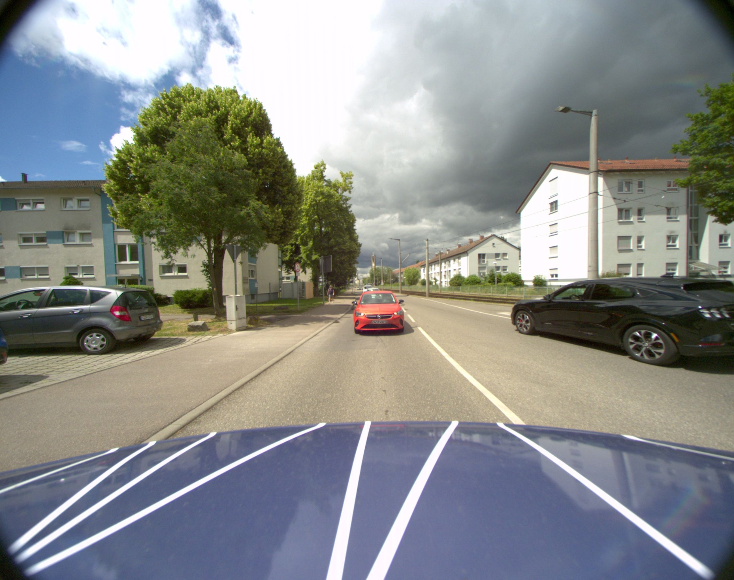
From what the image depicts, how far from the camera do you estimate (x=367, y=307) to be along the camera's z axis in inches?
368

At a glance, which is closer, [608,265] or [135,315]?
[135,315]

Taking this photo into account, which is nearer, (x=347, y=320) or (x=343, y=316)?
(x=347, y=320)

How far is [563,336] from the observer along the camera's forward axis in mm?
6263

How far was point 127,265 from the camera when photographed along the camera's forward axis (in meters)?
20.3

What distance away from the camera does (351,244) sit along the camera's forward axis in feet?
104

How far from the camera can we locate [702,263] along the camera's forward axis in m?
25.6

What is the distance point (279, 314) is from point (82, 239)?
18.6 metres

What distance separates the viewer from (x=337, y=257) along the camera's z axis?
1227 inches

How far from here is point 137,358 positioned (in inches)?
243

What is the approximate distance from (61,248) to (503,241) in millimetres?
62831

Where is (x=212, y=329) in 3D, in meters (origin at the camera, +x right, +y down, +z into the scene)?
(-5.47, 1.29, 9.06)

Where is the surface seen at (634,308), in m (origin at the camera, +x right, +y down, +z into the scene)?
(5.04, 0.30, 4.89)

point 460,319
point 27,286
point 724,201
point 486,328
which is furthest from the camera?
point 27,286

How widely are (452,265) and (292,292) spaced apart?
4708 cm

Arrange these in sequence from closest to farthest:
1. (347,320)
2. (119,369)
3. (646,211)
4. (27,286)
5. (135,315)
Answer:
(119,369) → (135,315) → (347,320) → (27,286) → (646,211)

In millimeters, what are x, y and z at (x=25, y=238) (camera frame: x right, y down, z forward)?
(-26887, -4276, 20174)

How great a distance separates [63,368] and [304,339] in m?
5.29

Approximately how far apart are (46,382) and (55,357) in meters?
2.26

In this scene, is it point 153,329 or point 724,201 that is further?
point 724,201

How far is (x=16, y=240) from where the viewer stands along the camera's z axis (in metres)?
20.0

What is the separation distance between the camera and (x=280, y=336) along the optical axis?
9.02 m

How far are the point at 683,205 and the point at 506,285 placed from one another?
16.9 meters
